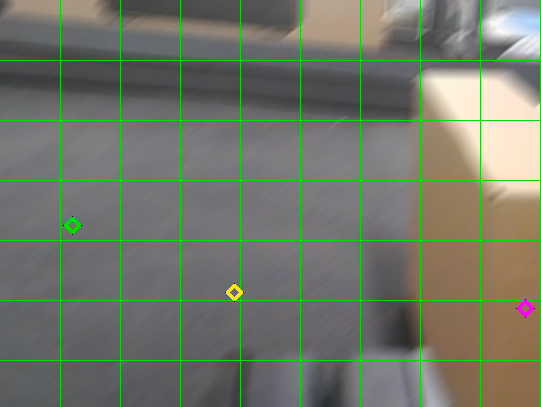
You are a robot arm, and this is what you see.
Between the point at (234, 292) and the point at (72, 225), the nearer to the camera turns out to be the point at (234, 292).
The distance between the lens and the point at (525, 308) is 282 mm.
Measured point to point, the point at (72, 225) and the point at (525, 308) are 397 mm apart.
